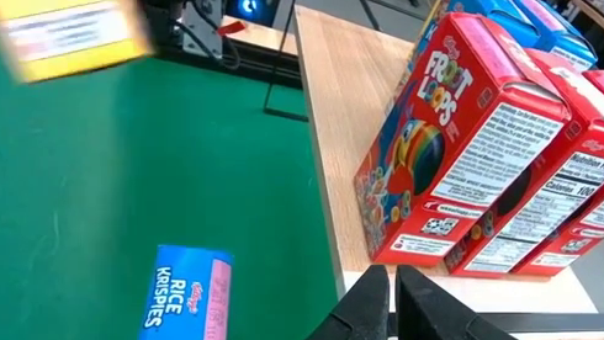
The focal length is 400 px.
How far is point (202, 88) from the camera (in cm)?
52.0
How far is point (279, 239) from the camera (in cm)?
40.7
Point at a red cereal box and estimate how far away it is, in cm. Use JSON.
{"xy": [598, 144], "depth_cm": 18.3}
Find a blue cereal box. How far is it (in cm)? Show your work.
Location: (184, 323)
Opposite edges: (147, 305), (227, 312)
Span in the image = √((227 − 147)² + (312 − 305)²) = 80 px
Real span ≈ 3.8 cm
Distance = focal length × real span / span in the image = 400 × 3.8 / 80 = 19.0 cm
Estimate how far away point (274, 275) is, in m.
0.377
